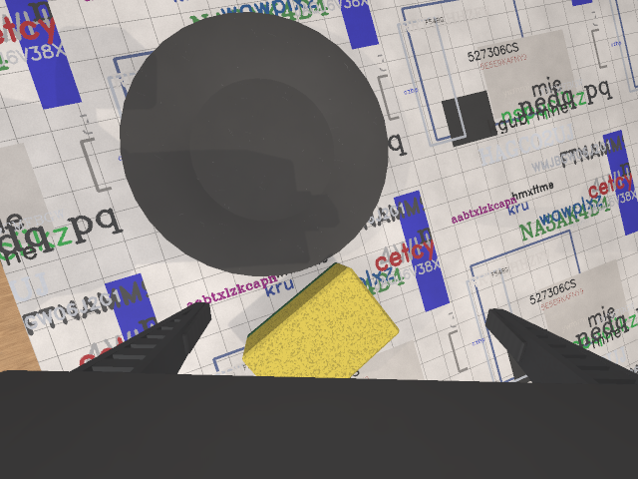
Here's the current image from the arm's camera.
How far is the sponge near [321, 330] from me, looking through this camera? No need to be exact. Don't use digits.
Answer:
one hundred seventy-eight millimetres
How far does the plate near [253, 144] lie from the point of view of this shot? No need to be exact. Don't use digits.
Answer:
two hundred five millimetres
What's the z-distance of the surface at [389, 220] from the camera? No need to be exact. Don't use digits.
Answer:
two hundred twenty-eight millimetres
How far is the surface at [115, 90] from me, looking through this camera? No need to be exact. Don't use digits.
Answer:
one hundred ninety-two millimetres
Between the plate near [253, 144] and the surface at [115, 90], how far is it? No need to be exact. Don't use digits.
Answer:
ninety-nine millimetres
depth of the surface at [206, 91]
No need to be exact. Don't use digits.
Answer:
one hundred ninety-seven millimetres
